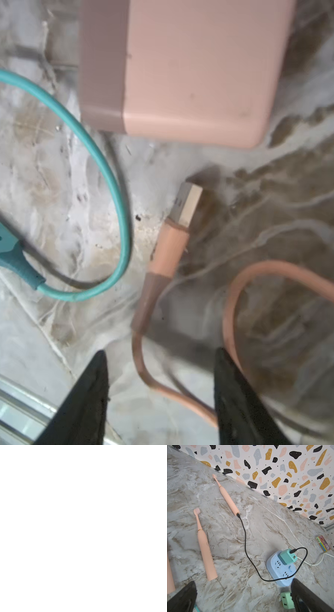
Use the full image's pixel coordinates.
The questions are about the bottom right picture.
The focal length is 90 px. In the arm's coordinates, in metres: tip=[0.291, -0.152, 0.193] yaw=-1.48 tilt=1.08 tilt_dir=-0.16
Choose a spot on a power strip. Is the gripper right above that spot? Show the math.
Power strip: at (280, 568)
Where the gripper would land: (210, 590)
Gap right in the picture ~ 0.216 m
Gap up in the picture ~ 0.062 m
Picture right, in the arm's axes = (cos(yaw), sin(yaw)) = (cos(-1.48), sin(-1.48)) = (0.091, -0.996)
Picture up, in the arm's axes = (-sin(yaw), cos(yaw)) = (0.996, 0.091)
Move = gap right * picture right + gap up * picture up = 0.216 * (0.091, -0.996) + 0.062 * (0.996, 0.091) = (0.081, -0.209) m
Goal = tip + move = (0.291, -0.152) + (0.081, -0.209) = (0.372, -0.361) m
Length of the move = sqrt(0.081**2 + (-0.209)**2) = 0.224 m
Lined up (within 0.02 m)? 0.224 >= 0.02, so no
